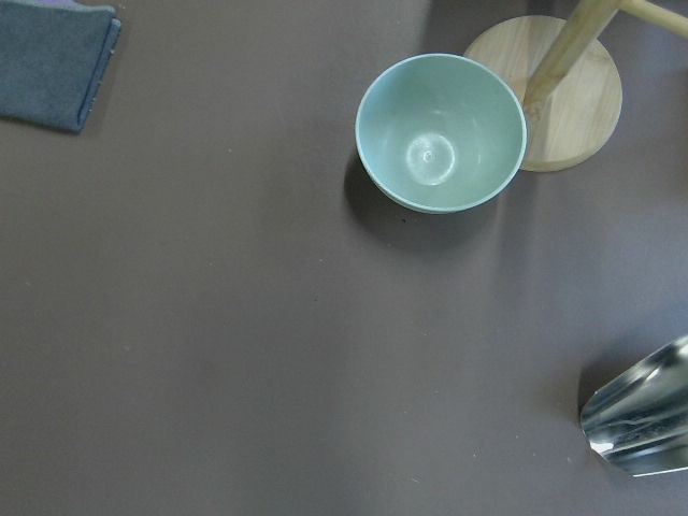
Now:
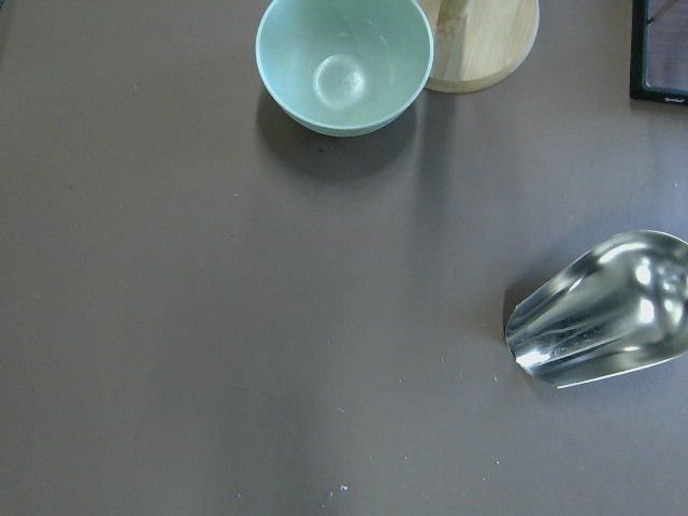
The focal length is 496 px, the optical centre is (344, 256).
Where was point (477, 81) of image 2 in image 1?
[560, 162]
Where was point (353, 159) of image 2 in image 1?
[435, 232]
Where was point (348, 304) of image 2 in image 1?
[426, 376]
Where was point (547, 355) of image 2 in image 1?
[622, 442]
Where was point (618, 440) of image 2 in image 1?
out of view
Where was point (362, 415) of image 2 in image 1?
[436, 487]
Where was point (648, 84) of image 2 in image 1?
out of view
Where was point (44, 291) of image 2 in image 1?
[134, 344]
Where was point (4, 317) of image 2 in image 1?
[95, 367]
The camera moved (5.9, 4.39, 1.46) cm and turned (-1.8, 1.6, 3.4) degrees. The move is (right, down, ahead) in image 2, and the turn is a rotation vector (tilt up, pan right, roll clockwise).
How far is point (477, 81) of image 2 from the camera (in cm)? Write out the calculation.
Match in image 1: (560, 162)
Lens distortion: small
Without the rotation = (560, 162) rotated by (1.8, -1.6, -3.4) degrees = (539, 135)
Shift in x = 539 - 477 = 62 px
Pixels from centre = 539 - 344 = 195 px
Depth = (focal length * move right - pixels from centre * move ahead) / shift = (496 * 5.9 - 195 * 1.46) / 62 = (2926.4 - 284.7) / 62 = 2641.7 / 62 = 42.6 cm
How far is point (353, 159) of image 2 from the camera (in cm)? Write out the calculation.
Match in image 1: (435, 232)
Lens distortion: small
Without the rotation = (435, 232) rotated by (1.8, -1.6, -3.4) degrees = (419, 212)
Shift in x = 419 - 353 = 66 px
Pixels from centre = 419 - 344 = 75 px
Depth = (focal length * move right - pixels from centre * move ahead) / shift = (496 * 5.9 - 75 * 1.46) / 66 = (2926.4 - 109.5) / 66 = 2816.9 / 66 = 42.7 cm
